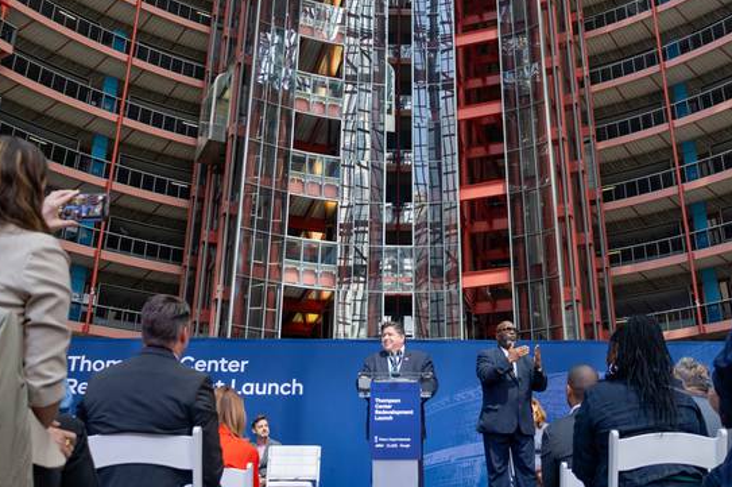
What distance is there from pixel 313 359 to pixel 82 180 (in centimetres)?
1919

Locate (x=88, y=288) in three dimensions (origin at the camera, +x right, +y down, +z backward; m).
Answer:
(-9.77, 1.55, -28.95)

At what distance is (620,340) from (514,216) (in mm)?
21541

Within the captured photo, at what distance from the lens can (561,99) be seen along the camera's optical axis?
26850 mm

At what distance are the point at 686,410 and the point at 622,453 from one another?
23.8 inches

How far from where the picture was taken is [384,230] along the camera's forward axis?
24554mm

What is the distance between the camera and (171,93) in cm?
3189

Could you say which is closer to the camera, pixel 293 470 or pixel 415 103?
pixel 293 470

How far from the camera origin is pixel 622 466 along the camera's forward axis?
313 centimetres

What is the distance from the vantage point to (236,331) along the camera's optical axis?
2298 centimetres

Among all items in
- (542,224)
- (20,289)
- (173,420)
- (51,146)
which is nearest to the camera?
(20,289)

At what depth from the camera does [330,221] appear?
27333mm

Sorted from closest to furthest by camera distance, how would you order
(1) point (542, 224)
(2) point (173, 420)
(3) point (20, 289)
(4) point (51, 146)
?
(3) point (20, 289) → (2) point (173, 420) → (1) point (542, 224) → (4) point (51, 146)

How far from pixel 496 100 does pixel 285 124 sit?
28.3ft

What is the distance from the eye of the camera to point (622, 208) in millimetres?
29200

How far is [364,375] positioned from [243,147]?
59.1ft

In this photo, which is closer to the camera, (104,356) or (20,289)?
(20,289)

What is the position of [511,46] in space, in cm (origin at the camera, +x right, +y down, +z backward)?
(479, -648, -2642)

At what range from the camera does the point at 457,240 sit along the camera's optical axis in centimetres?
2414

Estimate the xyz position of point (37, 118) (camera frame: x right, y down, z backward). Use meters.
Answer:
(-11.89, -4.55, -29.62)

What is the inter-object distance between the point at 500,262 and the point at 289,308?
7937 mm

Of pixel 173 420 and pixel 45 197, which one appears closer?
pixel 45 197

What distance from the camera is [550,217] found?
78.5 feet
